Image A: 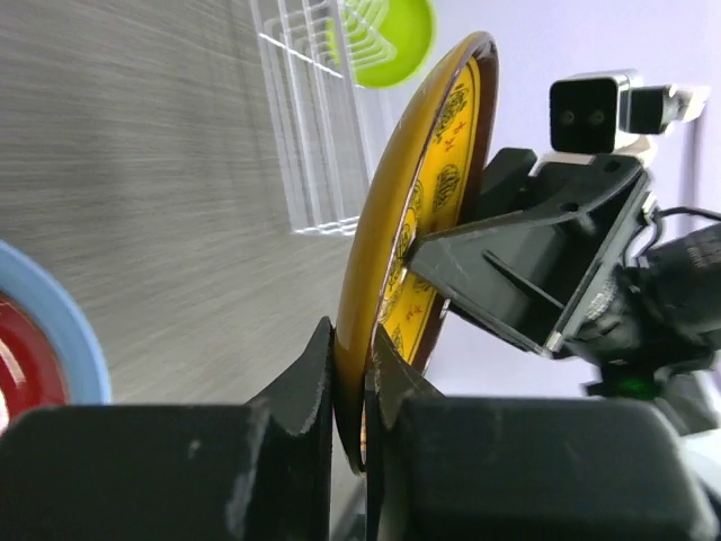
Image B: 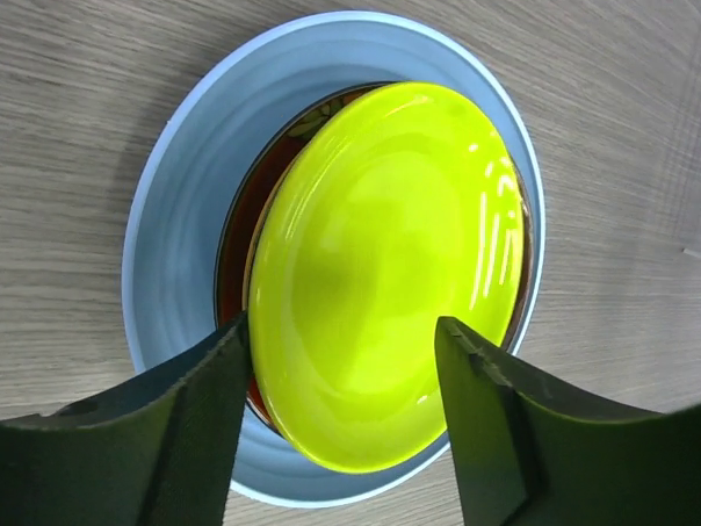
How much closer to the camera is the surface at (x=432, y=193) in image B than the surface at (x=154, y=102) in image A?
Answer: 14.5 centimetres
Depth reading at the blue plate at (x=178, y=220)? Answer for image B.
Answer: 15.1 centimetres
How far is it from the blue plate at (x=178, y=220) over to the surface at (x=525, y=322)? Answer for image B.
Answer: 17.9 centimetres
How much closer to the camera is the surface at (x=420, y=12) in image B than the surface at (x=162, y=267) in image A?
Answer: 10.7 centimetres
